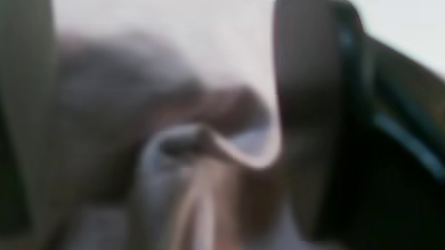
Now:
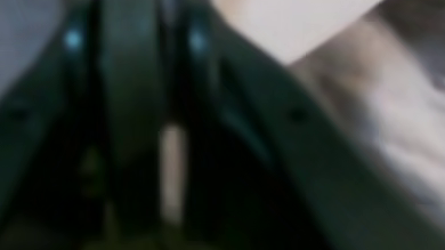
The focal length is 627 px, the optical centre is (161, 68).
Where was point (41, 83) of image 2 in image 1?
on the gripper
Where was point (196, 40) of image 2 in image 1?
on the gripper
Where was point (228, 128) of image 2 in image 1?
on the gripper
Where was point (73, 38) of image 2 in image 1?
on the gripper
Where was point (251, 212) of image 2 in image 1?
on the gripper
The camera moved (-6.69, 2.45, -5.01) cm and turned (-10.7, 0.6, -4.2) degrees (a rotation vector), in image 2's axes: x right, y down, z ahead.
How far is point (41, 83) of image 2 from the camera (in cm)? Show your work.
Same point in image 1: it moves with the camera, so can't triangulate
Depth ≈ 9.2 cm
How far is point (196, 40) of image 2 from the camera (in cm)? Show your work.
Same point in image 1: it moves with the camera, so can't triangulate
Depth ≈ 9.8 cm
